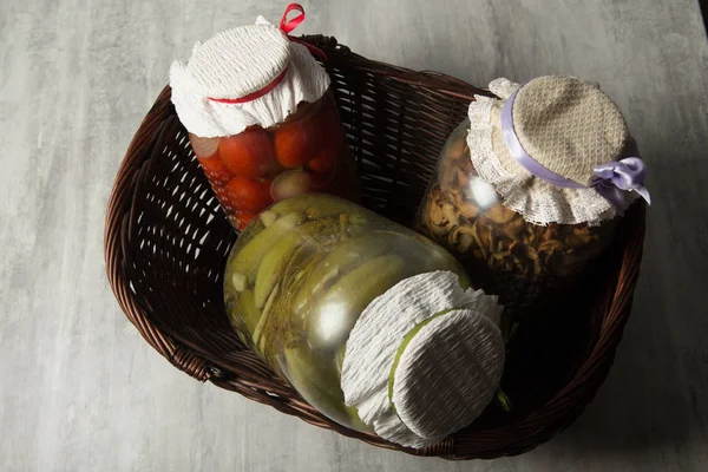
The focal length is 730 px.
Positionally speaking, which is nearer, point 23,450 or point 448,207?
point 448,207

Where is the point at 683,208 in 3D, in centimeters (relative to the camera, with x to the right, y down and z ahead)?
(35, -3, 77)

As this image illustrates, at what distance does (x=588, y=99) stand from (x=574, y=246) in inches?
4.4

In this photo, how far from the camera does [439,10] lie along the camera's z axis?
2.95ft

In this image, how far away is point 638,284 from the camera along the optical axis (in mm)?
753

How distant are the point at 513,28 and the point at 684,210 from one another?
0.29 metres

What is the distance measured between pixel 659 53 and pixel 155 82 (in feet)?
1.99

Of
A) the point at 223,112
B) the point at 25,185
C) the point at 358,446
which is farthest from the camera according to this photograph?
the point at 25,185

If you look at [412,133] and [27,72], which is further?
[27,72]

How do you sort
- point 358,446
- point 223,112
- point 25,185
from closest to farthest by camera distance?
1. point 223,112
2. point 358,446
3. point 25,185

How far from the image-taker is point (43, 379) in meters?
0.80

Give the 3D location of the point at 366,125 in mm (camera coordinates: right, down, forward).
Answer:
(14, -122, 805)

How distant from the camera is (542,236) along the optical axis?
22.4 inches

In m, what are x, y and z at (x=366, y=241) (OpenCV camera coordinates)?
(0.01, 0.00, 0.57)

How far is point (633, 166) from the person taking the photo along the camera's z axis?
1.68ft

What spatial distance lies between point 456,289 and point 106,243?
0.32 metres

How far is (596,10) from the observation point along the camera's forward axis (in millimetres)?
871

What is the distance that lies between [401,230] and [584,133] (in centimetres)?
16

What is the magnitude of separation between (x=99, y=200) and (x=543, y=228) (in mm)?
550

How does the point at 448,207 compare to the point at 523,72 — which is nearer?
the point at 448,207

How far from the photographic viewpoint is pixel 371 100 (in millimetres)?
774

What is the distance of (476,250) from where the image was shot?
0.61 meters

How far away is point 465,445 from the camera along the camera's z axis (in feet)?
1.73
